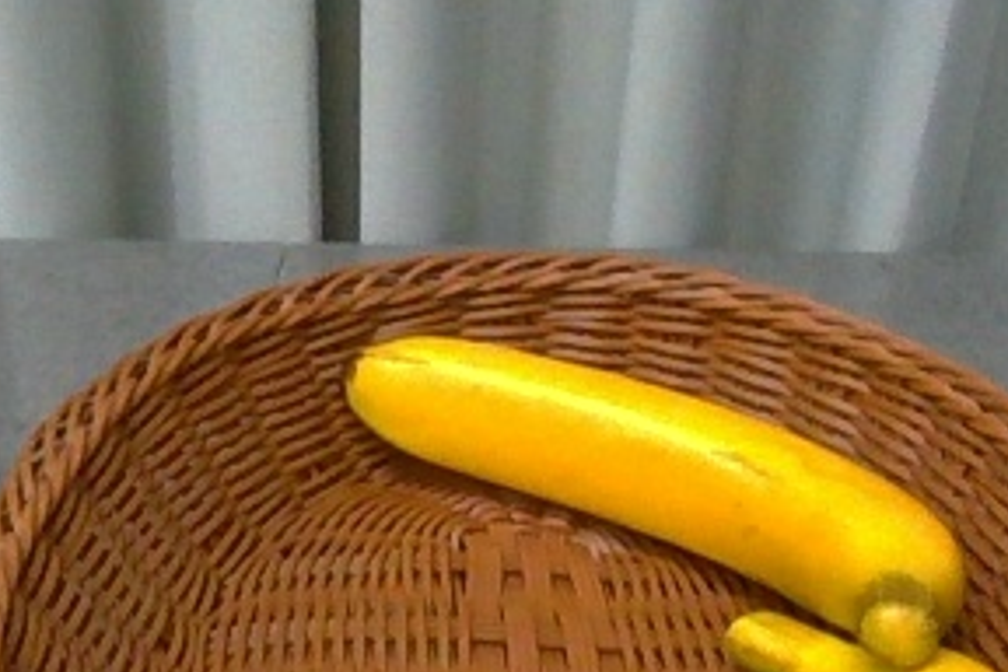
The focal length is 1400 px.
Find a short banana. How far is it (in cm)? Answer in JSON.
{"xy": [708, 477], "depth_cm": 36.2}
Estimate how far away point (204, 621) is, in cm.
36.3
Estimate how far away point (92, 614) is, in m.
0.326
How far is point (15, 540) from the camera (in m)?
0.307
